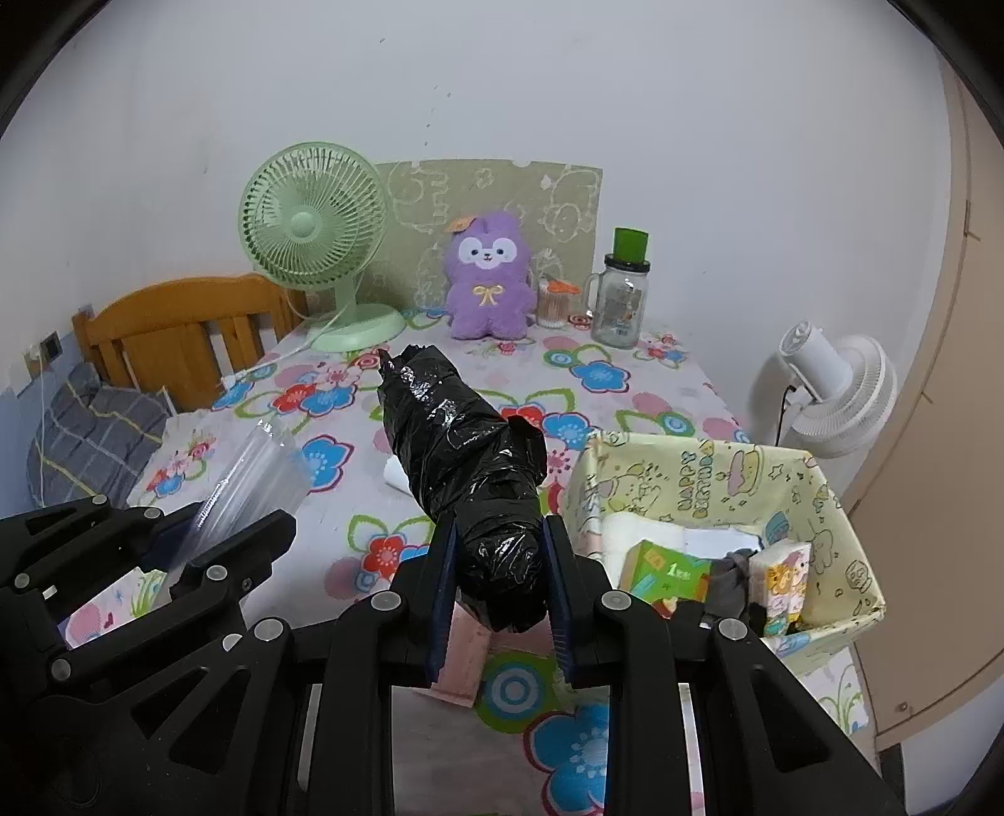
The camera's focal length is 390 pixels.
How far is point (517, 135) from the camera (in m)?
0.513
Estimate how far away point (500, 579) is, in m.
0.096
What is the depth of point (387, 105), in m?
0.471
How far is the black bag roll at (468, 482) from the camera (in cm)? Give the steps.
Actual span ≈ 4.8 cm
Edges: (419, 506), (545, 446)
Span in pixels = sqrt((545 - 419)^2 + (506 - 446)^2) = 140 px
Depth = focal length * actual span / span in pixels = 390 * 4.8 / 140 = 13.4 cm
